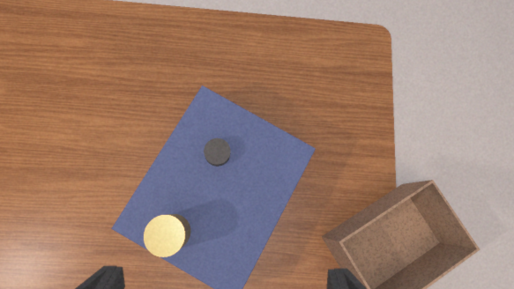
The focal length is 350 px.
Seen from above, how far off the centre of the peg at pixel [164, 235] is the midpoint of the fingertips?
0.04 m.
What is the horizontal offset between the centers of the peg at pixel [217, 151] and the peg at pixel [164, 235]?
0.06 m.
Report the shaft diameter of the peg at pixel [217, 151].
0.02 m.
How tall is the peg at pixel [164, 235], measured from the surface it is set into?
0.03 m.
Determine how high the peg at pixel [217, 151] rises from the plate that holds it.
0.01 m.
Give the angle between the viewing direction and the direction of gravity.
11°.
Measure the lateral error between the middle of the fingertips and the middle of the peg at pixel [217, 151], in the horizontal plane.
0.06 m.
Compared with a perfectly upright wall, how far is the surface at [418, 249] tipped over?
89°.
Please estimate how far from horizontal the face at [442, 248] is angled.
90°.
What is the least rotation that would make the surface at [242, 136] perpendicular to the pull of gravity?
0°.
